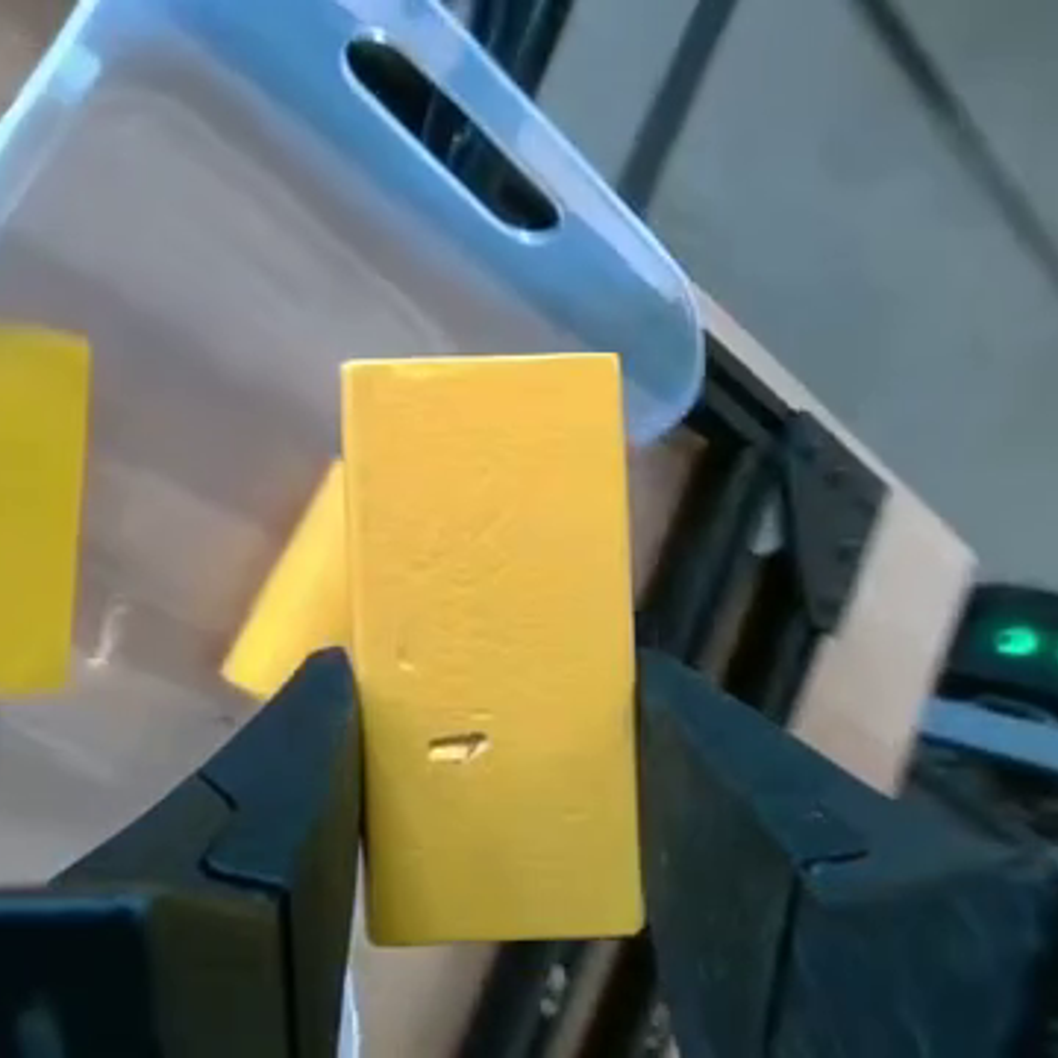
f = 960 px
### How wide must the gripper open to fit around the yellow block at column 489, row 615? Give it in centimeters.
about 2.6 centimeters

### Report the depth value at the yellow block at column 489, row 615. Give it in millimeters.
about 89 millimeters

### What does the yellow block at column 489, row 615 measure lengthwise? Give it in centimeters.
about 5.5 centimeters

